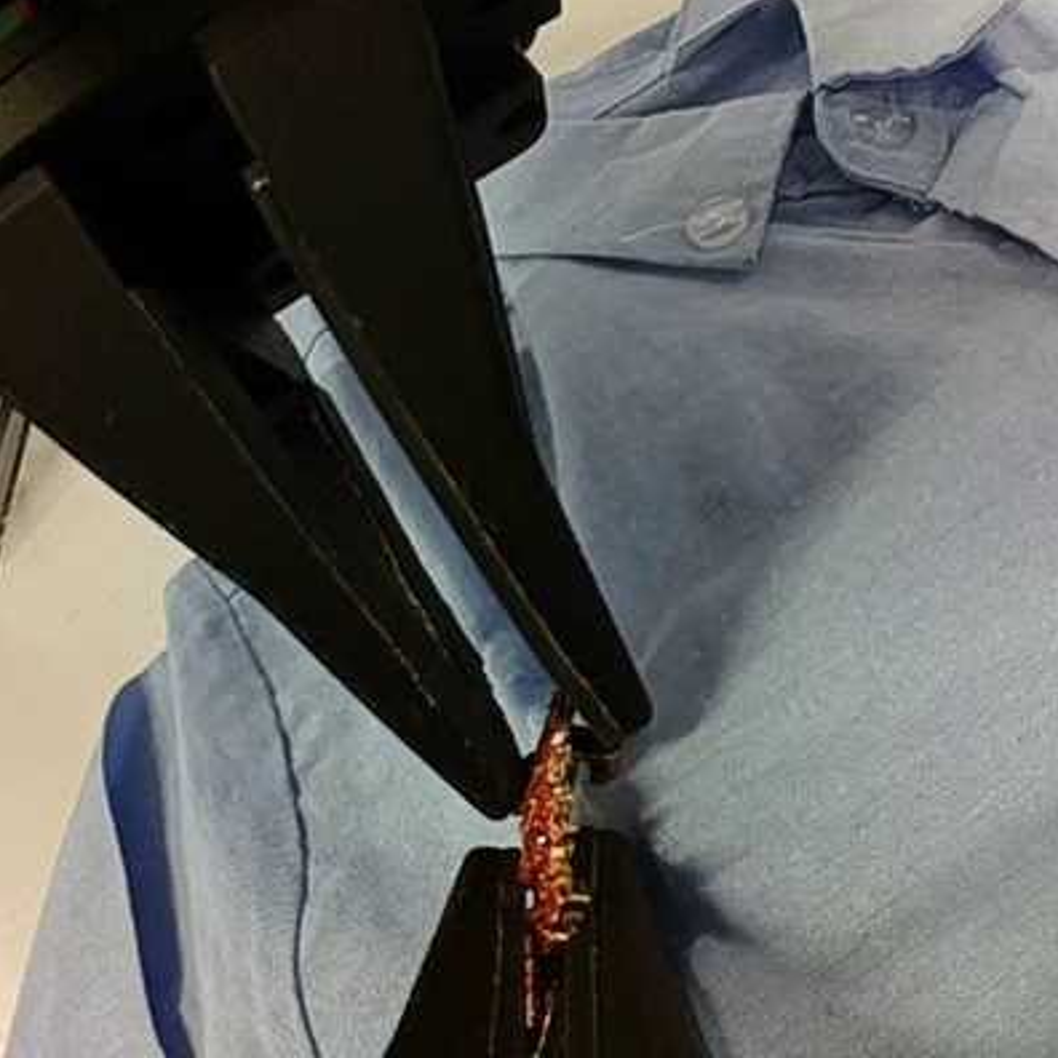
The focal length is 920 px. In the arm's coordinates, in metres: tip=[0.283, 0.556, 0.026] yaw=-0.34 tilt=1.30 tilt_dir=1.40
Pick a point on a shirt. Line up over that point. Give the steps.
Shirt: at (952, 276)
Spot straight below the gripper: (608, 920)
Offset right in the picture ≈ 0.071 m
Offset up in the picture ≈ 0.084 m
Picture right, in the arm's axes = (cos(yaw), sin(yaw)) = (cos(-0.34), sin(-0.34)) = (0.943, -0.333)
Picture up, in the arm's axes = (-sin(yaw), cos(yaw)) = (0.333, 0.943)
Move = offset right × picture right + offset up × picture up = 0.071 × (0.943, -0.333) + 0.084 × (0.333, 0.943) = (0.095, 0.056) m
New position = tip + move = (0.283, 0.556) + (0.095, 0.056) = (0.378, 0.612) m
Distance to move = √(0.095² + 0.056²) = 0.110 m
Lined up before moving (within 0.02 m)? 0.110 ≥ 0.02, so no
